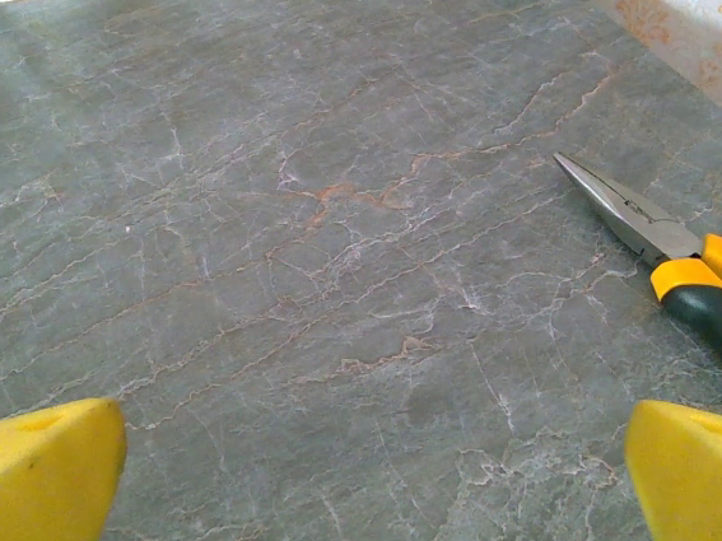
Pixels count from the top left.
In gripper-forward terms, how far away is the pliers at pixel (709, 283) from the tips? 3.0 in
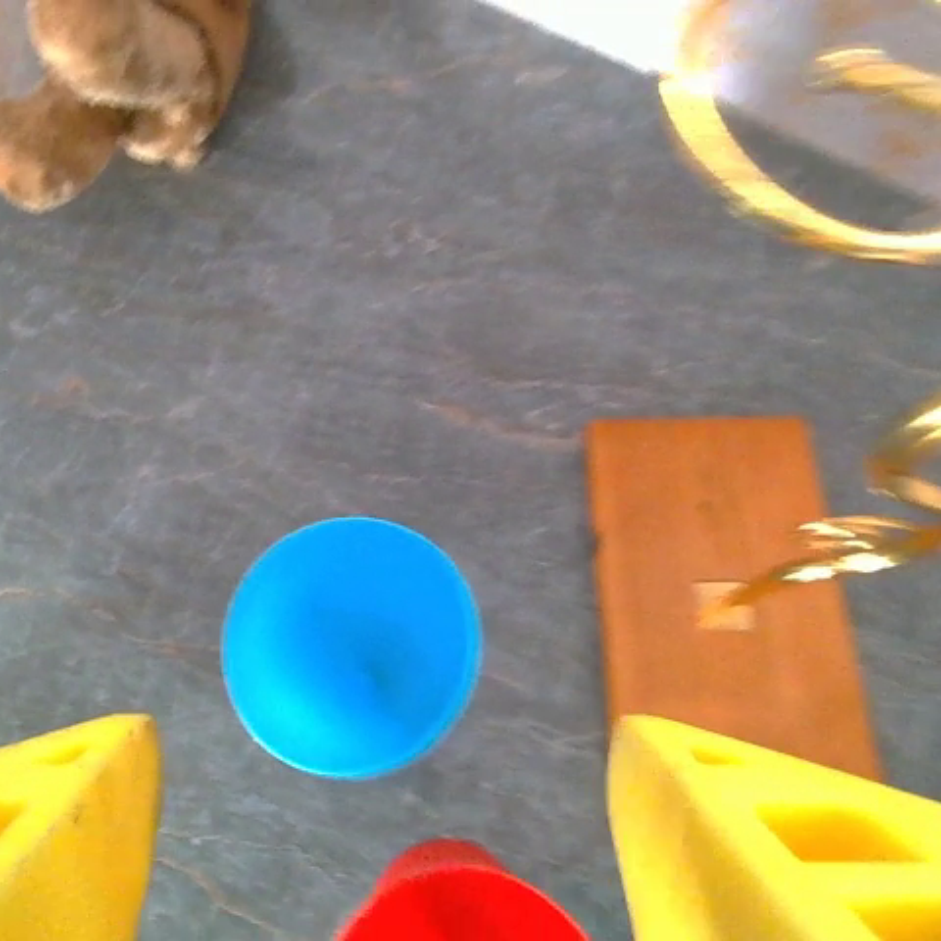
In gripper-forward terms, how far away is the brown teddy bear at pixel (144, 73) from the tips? 15.5 in
